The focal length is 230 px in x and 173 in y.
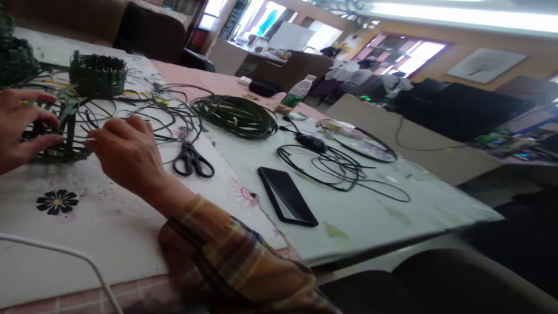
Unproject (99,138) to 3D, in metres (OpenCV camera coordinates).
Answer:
(-0.189, -0.024, 0.200)

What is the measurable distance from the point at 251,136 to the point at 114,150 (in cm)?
49.8

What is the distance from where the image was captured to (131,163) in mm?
214

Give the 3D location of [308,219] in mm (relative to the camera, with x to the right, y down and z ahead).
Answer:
(44, 150, 500)

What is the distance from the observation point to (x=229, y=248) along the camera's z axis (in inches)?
10.57

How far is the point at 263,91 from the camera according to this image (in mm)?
1227

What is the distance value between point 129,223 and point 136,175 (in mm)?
107

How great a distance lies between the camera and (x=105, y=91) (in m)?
0.45

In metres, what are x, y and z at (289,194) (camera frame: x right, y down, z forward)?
(0.015, 0.102, 0.540)

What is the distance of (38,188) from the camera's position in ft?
0.71

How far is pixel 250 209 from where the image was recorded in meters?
0.43

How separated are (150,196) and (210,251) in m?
0.10

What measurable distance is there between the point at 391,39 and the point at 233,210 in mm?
8964

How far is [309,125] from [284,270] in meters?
0.86

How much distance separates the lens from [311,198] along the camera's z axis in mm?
572

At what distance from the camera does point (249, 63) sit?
147.76 inches

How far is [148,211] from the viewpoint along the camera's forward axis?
29.9cm
